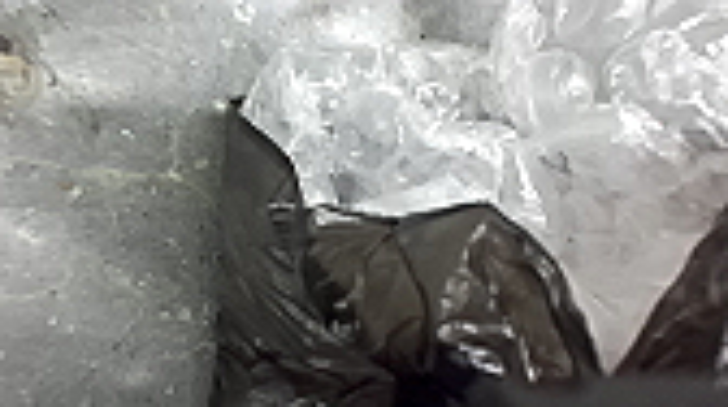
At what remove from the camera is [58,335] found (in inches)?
5.90

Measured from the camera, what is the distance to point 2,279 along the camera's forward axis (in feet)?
0.460

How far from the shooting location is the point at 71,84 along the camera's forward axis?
14.0 centimetres

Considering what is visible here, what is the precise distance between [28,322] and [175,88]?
0.103 metres

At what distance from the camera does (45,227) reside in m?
0.144

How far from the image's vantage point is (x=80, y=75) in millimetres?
141

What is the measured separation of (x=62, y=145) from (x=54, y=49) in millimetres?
33

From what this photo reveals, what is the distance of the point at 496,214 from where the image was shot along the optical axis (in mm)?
127

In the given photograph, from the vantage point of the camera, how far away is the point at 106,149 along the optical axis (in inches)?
5.86

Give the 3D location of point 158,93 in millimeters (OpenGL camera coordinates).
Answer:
(-80, 43, -154)

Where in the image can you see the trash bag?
(374, 270)

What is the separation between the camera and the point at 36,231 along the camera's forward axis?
143 mm

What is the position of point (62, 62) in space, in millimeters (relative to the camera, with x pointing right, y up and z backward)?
(-106, 50, -138)

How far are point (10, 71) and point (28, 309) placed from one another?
0.279ft
